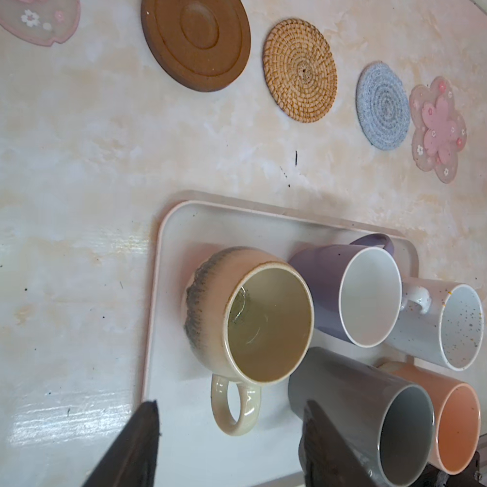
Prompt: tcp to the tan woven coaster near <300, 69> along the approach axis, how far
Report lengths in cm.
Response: The tan woven coaster near <300, 69> is 34.6 centimetres ahead.

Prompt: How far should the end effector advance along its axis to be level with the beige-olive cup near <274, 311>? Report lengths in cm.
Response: 17.0 centimetres along the approach axis.

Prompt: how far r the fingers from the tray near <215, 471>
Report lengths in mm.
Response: I estimate 279 millimetres.

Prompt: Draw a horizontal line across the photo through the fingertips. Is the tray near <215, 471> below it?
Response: Yes.

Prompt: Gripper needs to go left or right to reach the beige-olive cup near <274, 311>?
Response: I'm going with right.

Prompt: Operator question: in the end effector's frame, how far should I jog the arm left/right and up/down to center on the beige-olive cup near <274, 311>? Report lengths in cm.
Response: To line the gripper up with the beige-olive cup near <274, 311> in its own frame, it should move 4.3 centimetres right and 10.6 centimetres down.

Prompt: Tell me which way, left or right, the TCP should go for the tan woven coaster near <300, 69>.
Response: I'd say right.

